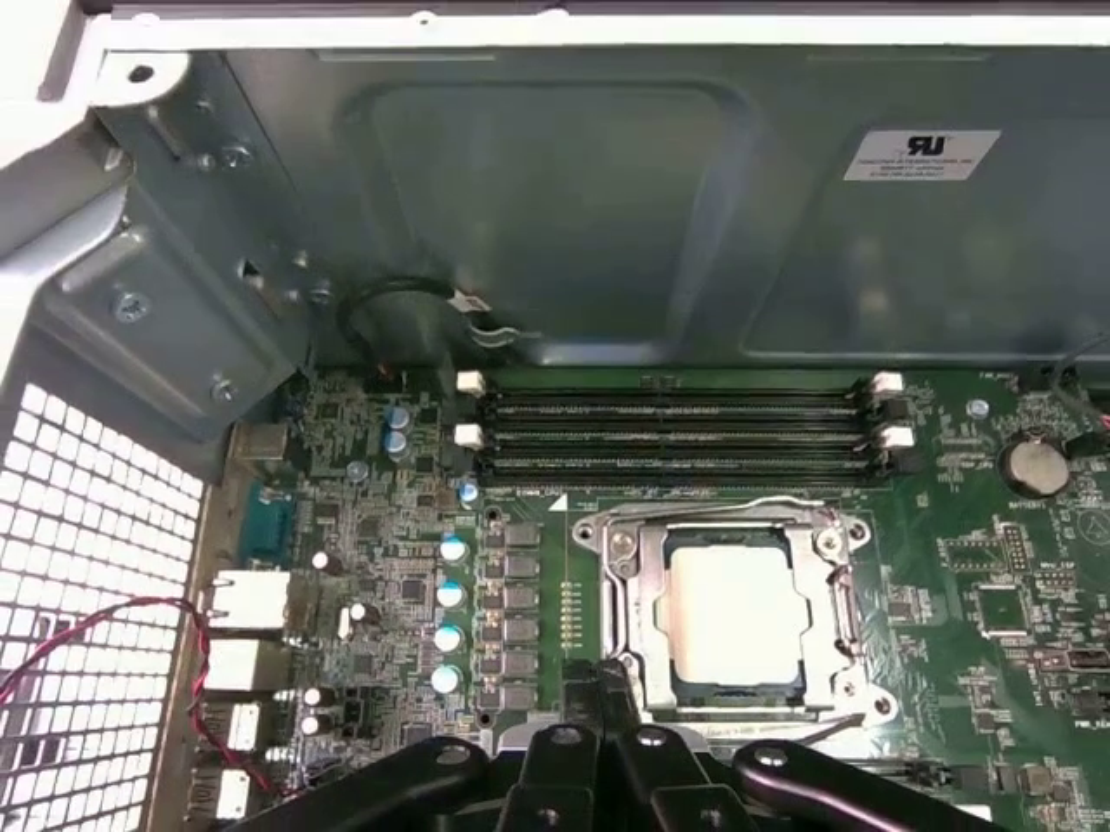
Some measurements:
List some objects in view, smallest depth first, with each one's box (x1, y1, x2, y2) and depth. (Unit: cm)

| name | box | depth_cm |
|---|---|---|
| black cable | [336, 276, 454, 369] | 21.0 |
| green motherboard | [241, 369, 1110, 830] | 22.2 |
| black cable | [1049, 331, 1110, 430] | 23.8 |
| black memory slot | [486, 451, 872, 471] | 24.6 |
| black memory slot | [484, 400, 857, 423] | 25.2 |

